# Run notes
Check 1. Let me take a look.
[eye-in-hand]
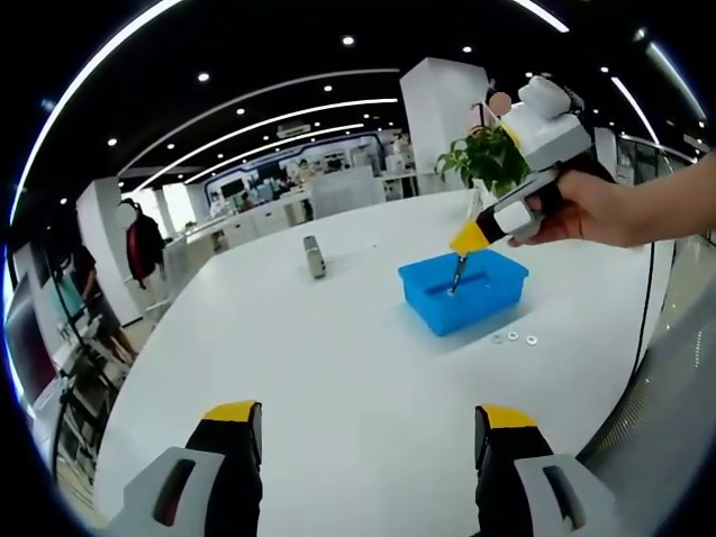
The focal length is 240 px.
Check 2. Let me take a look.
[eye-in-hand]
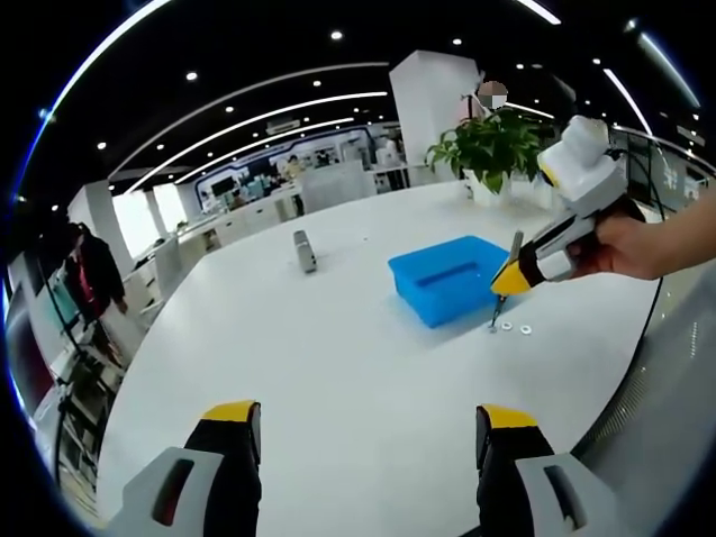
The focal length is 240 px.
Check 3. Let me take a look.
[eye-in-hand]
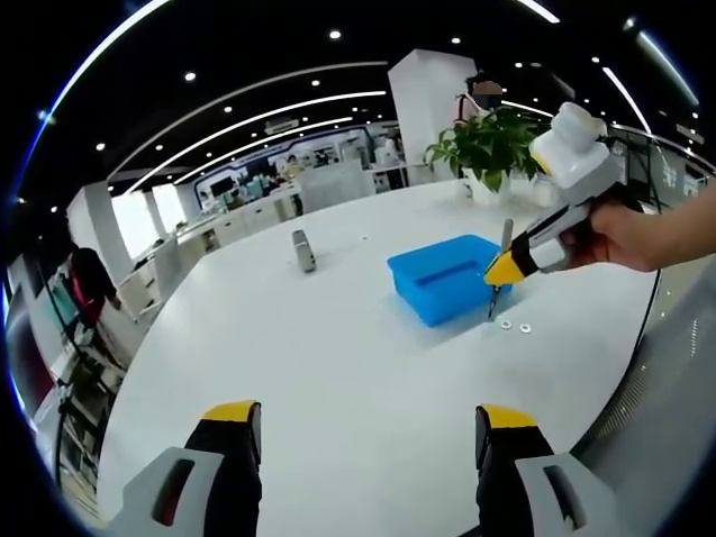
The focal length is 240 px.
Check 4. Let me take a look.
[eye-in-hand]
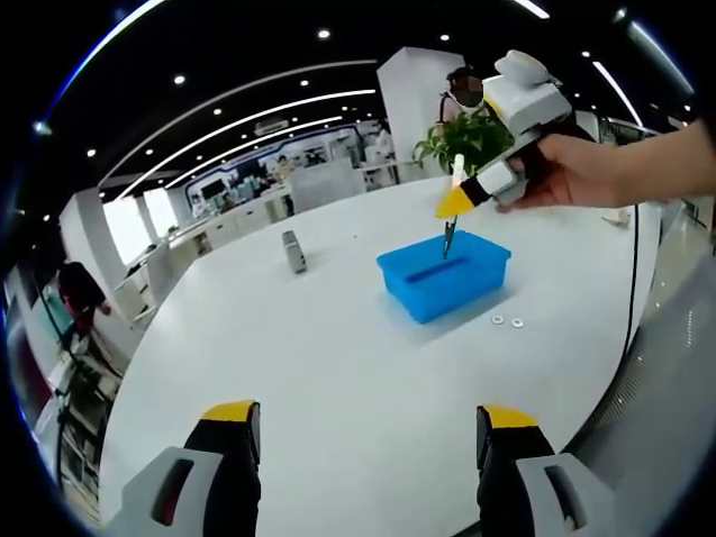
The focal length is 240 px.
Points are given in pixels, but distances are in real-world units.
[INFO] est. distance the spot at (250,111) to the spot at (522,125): 5.1 m
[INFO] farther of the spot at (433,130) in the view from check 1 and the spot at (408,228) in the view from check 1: The spot at (433,130) in the view from check 1
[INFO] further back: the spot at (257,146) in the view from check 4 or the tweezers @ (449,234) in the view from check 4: The spot at (257,146) in the view from check 4
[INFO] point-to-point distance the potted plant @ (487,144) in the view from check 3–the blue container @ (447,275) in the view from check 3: 0.4 m
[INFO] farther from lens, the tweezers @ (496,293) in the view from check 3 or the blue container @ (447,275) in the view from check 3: The blue container
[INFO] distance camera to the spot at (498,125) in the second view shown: 0.5 m
